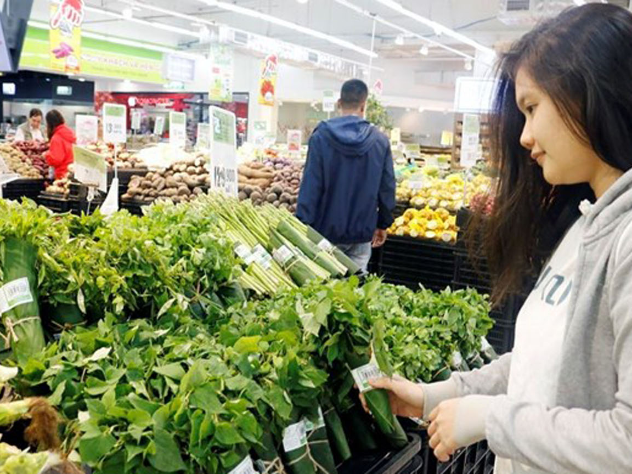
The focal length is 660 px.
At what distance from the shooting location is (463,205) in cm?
478

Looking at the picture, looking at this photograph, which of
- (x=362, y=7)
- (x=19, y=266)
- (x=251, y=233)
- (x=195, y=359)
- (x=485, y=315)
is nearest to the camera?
(x=195, y=359)

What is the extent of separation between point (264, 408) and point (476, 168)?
572 cm

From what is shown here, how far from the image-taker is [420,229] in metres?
4.79

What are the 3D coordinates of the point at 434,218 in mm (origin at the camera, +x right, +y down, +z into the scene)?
(904, -144, 4993)

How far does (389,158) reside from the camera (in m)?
4.38

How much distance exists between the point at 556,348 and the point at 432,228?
367 centimetres

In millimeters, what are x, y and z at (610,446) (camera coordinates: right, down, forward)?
(432, 307, 956)

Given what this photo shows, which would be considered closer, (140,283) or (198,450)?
(198,450)

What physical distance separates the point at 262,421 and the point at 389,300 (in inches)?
27.0

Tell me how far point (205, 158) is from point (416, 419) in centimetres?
545

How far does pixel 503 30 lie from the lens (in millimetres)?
16310

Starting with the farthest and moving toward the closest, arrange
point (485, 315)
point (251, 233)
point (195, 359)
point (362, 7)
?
1. point (362, 7)
2. point (251, 233)
3. point (485, 315)
4. point (195, 359)

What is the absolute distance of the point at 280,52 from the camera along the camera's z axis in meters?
15.3

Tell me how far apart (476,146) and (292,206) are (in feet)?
5.70

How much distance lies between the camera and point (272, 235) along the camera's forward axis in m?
2.62

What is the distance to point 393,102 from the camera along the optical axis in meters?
23.4

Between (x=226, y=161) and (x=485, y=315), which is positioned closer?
(x=485, y=315)

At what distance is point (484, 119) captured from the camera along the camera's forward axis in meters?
1.58

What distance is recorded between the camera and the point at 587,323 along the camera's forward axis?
1.04 m

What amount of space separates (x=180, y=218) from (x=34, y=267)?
616mm

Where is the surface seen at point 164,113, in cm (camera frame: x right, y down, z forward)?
(-431, -353, 1896)

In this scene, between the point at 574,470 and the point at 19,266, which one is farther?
the point at 19,266
